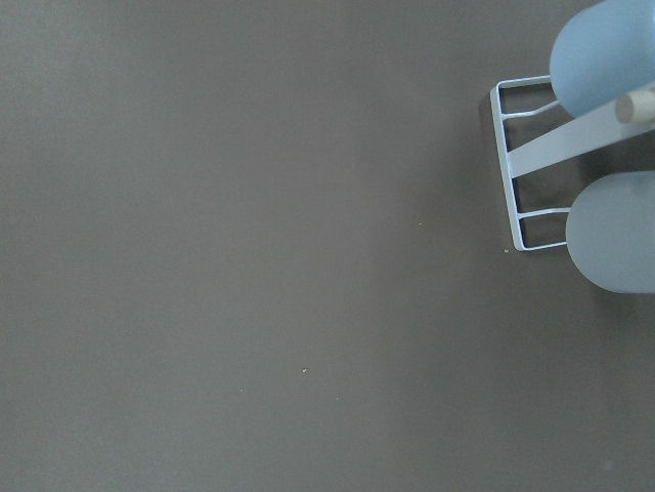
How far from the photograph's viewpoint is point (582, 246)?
0.929 ft

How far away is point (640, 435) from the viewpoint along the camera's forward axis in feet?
1.236

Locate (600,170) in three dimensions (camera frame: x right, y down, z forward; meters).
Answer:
(0.217, -0.062, 0.379)

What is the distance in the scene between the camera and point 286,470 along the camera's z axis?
37.1 cm

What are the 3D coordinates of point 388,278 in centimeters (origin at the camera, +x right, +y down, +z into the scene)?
(4.7, 2.3, 37.4)

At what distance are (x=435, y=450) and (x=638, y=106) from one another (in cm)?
28.2

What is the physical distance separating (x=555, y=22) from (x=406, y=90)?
0.132 metres

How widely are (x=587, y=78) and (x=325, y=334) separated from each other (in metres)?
0.244

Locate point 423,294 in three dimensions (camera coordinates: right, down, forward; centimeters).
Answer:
(7.5, 3.6, 37.4)

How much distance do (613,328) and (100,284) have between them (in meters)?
0.404

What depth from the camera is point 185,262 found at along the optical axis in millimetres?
371

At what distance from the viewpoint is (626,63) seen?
0.237 m

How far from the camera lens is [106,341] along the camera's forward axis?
369mm

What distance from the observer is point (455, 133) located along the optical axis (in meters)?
0.376

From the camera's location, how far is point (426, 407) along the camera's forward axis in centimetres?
37.4

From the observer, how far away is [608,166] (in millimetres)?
379

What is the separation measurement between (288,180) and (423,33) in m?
0.158

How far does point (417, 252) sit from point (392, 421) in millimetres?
134
